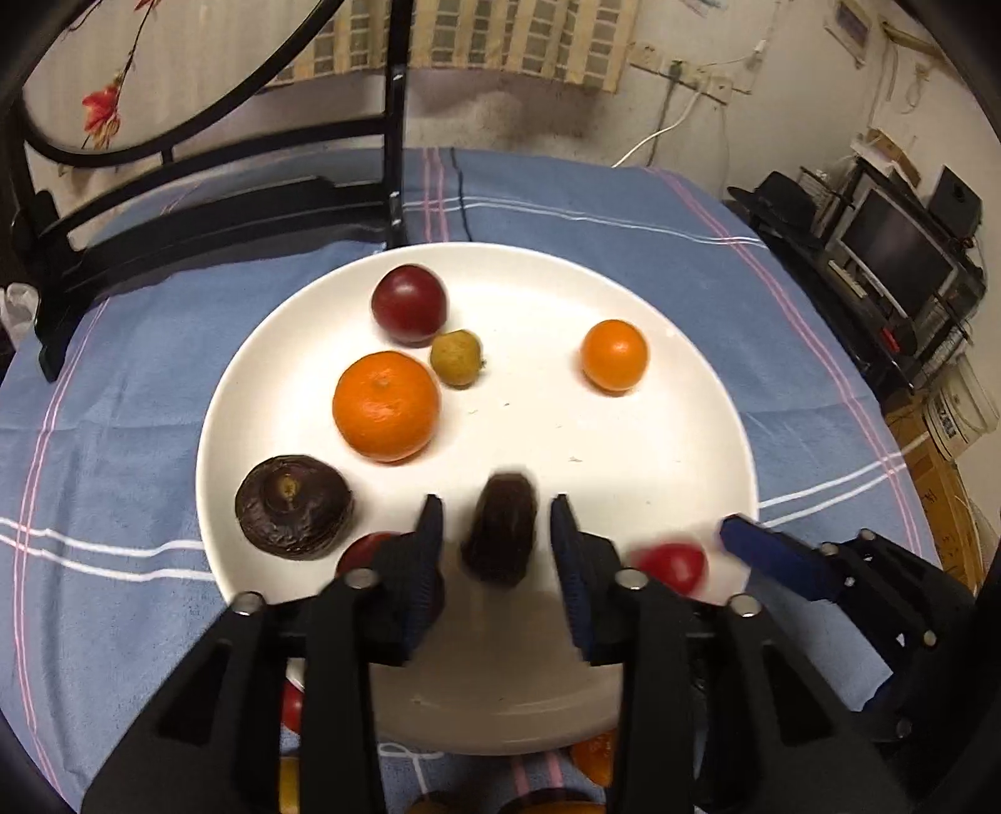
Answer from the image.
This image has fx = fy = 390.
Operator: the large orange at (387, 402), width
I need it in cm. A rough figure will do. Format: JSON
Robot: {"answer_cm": 4}
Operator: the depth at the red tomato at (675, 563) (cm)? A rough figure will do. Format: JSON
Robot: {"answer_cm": 12}
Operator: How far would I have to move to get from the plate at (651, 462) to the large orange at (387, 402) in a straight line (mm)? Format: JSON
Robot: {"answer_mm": 133}
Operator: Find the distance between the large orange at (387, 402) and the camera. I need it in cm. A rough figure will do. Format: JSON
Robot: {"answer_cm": 14}
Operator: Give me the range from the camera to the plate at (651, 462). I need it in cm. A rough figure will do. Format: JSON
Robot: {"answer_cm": 19}
